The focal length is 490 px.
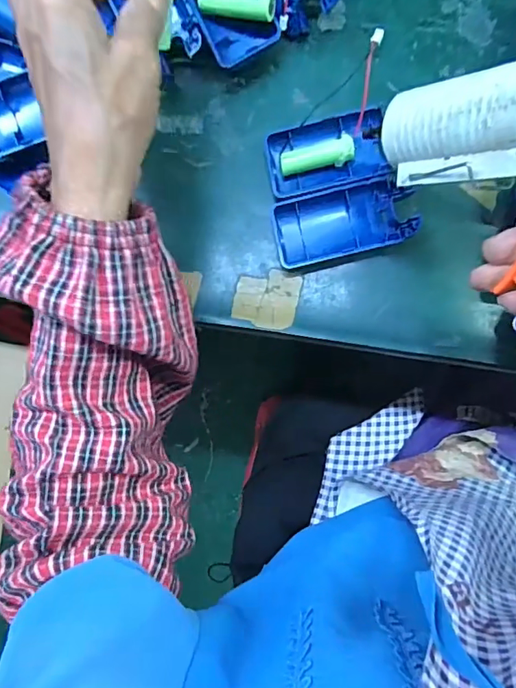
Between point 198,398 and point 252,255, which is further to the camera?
point 198,398

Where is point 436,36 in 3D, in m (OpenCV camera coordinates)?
(0.116, -0.199, 0.351)

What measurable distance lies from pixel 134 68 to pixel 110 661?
26.2cm

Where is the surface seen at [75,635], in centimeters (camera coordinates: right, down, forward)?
(-8.1, 13.0, 20.0)

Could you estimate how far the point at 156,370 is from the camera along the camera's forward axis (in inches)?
13.00

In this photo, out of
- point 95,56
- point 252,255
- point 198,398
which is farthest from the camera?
point 198,398

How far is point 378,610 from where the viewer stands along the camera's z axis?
25.6 centimetres

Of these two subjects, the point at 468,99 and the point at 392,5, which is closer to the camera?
the point at 468,99

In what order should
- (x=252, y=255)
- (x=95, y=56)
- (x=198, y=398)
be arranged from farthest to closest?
(x=198, y=398), (x=252, y=255), (x=95, y=56)

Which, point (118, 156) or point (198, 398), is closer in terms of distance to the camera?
point (118, 156)

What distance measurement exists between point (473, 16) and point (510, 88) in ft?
0.565

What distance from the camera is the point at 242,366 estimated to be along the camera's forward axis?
104.4 cm

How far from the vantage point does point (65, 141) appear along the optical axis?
0.228 m

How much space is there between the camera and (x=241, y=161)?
0.351 m

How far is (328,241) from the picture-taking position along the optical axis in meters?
0.343

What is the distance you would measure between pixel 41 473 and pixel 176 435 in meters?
0.797

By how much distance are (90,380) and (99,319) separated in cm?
4.5

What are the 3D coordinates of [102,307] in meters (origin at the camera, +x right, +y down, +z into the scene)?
(-0.075, -0.016, 0.235)

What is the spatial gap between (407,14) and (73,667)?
42.8 cm

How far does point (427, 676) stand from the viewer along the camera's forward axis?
0.179 m

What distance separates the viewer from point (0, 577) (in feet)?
0.795

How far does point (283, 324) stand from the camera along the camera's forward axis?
0.339 meters
